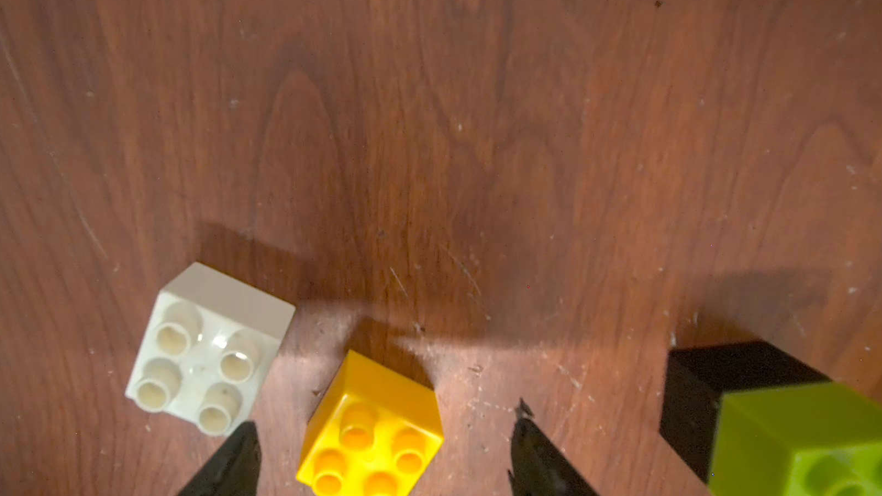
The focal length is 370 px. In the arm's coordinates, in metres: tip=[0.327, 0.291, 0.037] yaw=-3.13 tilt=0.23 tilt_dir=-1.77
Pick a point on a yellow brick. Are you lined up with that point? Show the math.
Yellow brick: pixel (375, 440)
Going straight down, the gripper lands at: (397, 426)
Error right in the picture ≈ -0.006 m
Error up in the picture ≈ -0.004 m
Picture right, in the arm's axes = (cos(yaw), sin(yaw)) = (cos(-3.13), sin(-3.13)) = (-1.000, -0.012)
Picture up, in the arm's axes = (-sin(yaw), cos(yaw)) = (0.012, -1.000)
Move = error right · picture right + error up · picture up = -0.006 · (-1.000, -0.012) + (-0.004) · (0.012, -1.000) = (0.006, 0.004) m
New position = tip + move = (0.327, 0.291) + (0.006, 0.004) = (0.333, 0.295) m
Length of the move = √(0.006² + 0.004²) = 0.007 m
Lined up (within 0.02 m)? 0.007 < 0.02, so yes
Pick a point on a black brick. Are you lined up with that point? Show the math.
Black brick: pixel (706, 389)
Going straight down, the gripper lands at: (397, 426)
Error right in the picture ≈ 0.089 m
Error up in the picture ≈ 0.007 m
Picture right, in the arm's axes = (cos(yaw), sin(yaw)) = (cos(-3.13), sin(-3.13)) = (-1.000, -0.012)
Picture up, in the arm's axes = (-sin(yaw), cos(yaw)) = (0.012, -1.000)
Move = error right · picture right + error up · picture up = 0.089 · (-1.000, -0.012) + 0.007 · (0.012, -1.000) = (-0.089, -0.008) m
New position = tip + move = (0.327, 0.291) + (-0.089, -0.008) = (0.238, 0.283) m
Length of the move = √((-0.089)² + (-0.008)²) = 0.089 m
Lined up (within 0.02 m)? 0.089 ≥ 0.02, so no
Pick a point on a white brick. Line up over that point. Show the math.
White brick: pixel (210, 343)
Going straight down, the gripper lands at: (397, 426)
Error right in the picture ≈ -0.048 m
Error up in the picture ≈ 0.025 m
Picture right, in the arm's axes = (cos(yaw), sin(yaw)) = (cos(-3.13), sin(-3.13)) = (-1.000, -0.012)
Picture up, in the arm's axes = (-sin(yaw), cos(yaw)) = (0.012, -1.000)
Move = error right · picture right + error up · picture up = -0.048 · (-1.000, -0.012) + 0.025 · (0.012, -1.000) = (0.048, -0.024) m
New position = tip + move = (0.327, 0.291) + (0.048, -0.024) = (0.375, 0.267) m
Length of the move = √(0.048² + (-0.024)²) = 0.054 m
Lined up before the move (within 0.02 m)? 0.054 ≥ 0.02, so no
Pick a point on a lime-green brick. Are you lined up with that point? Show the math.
Lime-green brick: pixel (820, 468)
Going straight down, the gripper lands at: (397, 426)
Error right in the picture ≈ 0.096 m
Error up in the picture ≈ 0.004 m
Picture right, in the arm's axes = (cos(yaw), sin(yaw)) = (cos(-3.13), sin(-3.13)) = (-1.000, -0.012)
Picture up, in the arm's axes = (-sin(yaw), cos(yaw)) = (0.012, -1.000)
Move = error right · picture right + error up · picture up = 0.096 · (-1.000, -0.012) + 0.004 · (0.012, -1.000) = (-0.096, -0.005) m
New position = tip + move = (0.327, 0.291) + (-0.096, -0.005) = (0.231, 0.286) m
Length of the move = √((-0.096)² + (-0.005)²) = 0.096 m
Lined up (within 0.02 m)? 0.096 ≥ 0.02, so no
